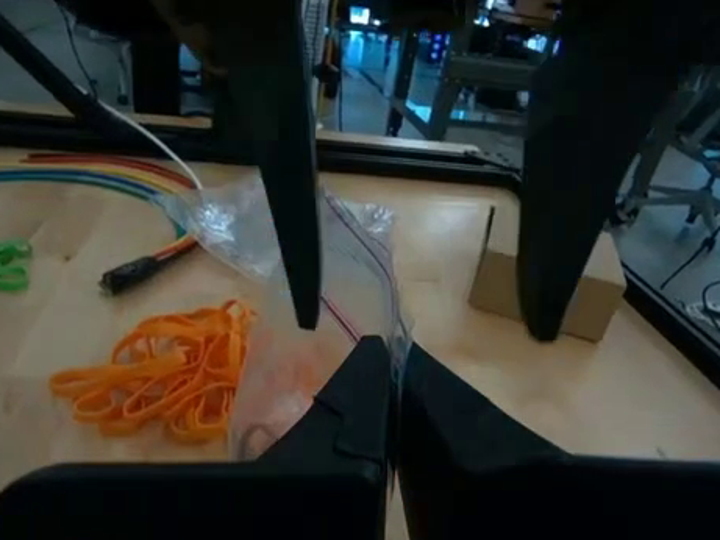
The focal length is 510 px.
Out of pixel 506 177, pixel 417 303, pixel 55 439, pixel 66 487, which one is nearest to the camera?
pixel 66 487

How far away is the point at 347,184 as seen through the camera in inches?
23.76

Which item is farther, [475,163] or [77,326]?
[475,163]

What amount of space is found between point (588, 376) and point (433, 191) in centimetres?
32.7

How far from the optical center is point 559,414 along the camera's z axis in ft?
1.065

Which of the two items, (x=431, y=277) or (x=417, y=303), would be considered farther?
(x=431, y=277)

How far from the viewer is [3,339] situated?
29.5 cm

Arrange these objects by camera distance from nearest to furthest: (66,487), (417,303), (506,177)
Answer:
(66,487) → (417,303) → (506,177)

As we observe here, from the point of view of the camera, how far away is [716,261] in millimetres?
2490

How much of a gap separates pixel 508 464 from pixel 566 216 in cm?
6.8

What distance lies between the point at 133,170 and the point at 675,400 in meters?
0.535

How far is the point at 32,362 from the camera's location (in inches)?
11.15

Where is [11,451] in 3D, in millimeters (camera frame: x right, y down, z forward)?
(-168, 88, 233)

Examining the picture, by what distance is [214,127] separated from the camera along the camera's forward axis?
23.60 inches

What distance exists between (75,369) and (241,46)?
0.250m

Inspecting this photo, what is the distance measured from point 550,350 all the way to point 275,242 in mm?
241

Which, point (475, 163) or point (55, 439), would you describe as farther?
point (475, 163)

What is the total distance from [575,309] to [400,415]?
13.64 inches

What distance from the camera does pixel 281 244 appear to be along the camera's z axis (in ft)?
0.363

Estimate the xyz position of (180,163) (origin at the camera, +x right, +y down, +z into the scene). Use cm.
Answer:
(-19.9, -11.8, 55.0)

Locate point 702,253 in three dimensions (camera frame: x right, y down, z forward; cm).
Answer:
(166.4, -8.0, 254.4)

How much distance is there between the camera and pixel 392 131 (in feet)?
9.193

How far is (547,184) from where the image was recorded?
113 mm
